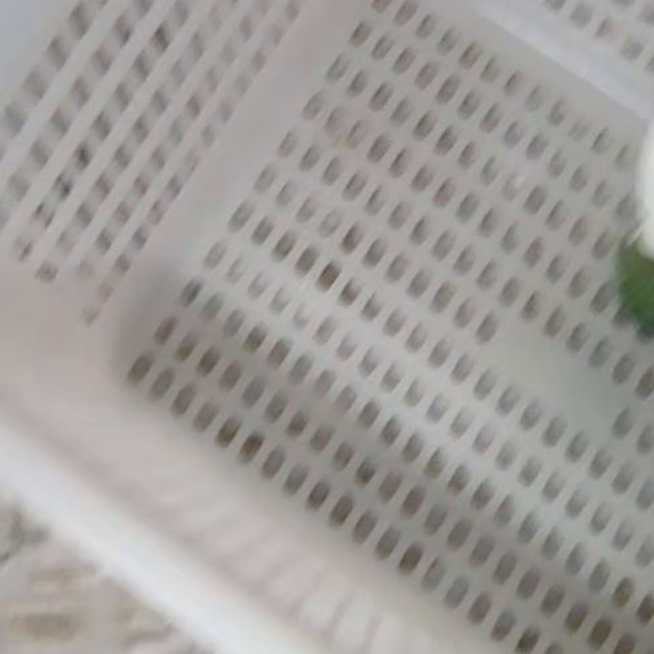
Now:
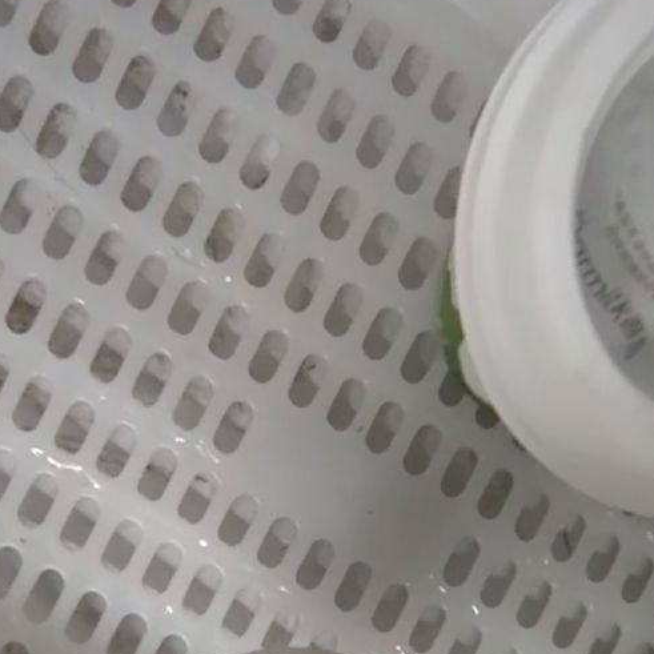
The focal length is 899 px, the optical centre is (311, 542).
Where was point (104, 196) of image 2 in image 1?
[424, 197]
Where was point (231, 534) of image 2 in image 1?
[481, 392]
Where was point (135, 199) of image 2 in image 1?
[441, 200]
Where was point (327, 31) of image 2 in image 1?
[555, 119]
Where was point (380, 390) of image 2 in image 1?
[576, 316]
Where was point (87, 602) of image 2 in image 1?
[391, 423]
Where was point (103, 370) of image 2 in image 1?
[414, 291]
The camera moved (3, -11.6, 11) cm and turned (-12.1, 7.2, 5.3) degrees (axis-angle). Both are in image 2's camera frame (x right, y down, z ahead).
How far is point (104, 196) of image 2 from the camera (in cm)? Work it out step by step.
Match in image 1: (424, 197)
Lens distortion: small, but non-square pixels can throw off triangulation
Depth by eye ≈ 18.2 cm
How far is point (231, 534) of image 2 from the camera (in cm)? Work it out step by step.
Match in image 1: (481, 392)
Lens distortion: small, but non-square pixels can throw off triangulation
Depth by eye ≈ 19.1 cm
